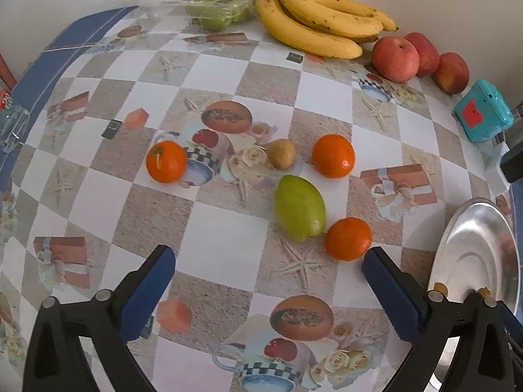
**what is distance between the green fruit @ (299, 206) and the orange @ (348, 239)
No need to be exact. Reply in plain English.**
About 2 inches apart.

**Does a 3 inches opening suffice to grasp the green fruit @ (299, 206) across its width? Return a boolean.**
true

